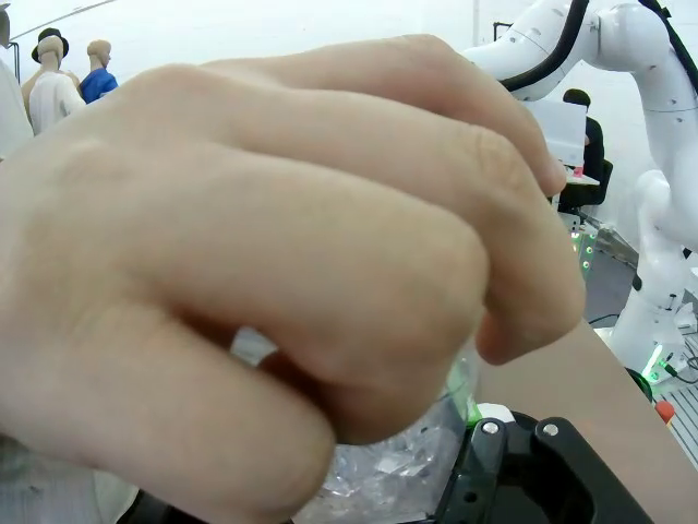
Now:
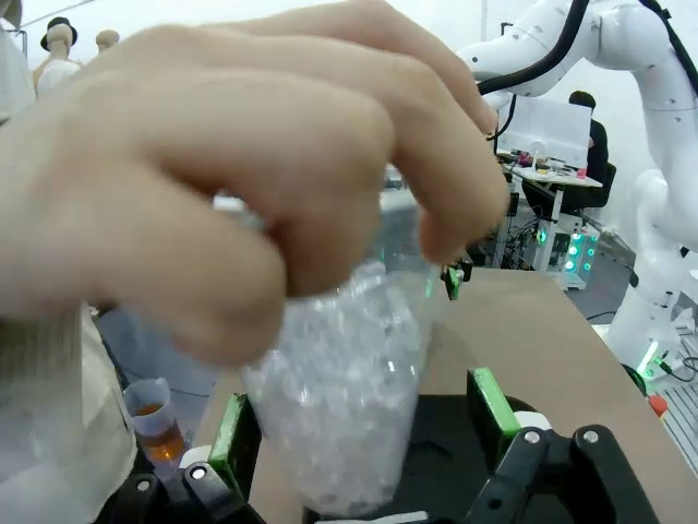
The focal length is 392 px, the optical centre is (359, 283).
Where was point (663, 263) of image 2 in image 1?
[666, 265]
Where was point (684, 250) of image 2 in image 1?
[686, 252]
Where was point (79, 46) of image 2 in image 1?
[70, 57]
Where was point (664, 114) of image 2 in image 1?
[665, 115]
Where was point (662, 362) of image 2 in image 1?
[667, 365]
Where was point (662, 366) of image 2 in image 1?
[667, 368]
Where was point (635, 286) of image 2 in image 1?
[638, 289]
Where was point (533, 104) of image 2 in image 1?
[528, 103]
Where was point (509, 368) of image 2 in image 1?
[514, 379]
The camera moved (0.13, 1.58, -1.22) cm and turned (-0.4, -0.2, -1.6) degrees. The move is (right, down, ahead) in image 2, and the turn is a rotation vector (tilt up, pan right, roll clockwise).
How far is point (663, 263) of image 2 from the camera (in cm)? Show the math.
Match in image 1: (666, 265)
Lens distortion: too large to triangulate
Estimated depth ≈ 57.9 cm
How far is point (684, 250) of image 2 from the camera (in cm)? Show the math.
Match in image 1: (686, 252)
Lens distortion: too large to triangulate
Estimated depth ≈ 57.5 cm
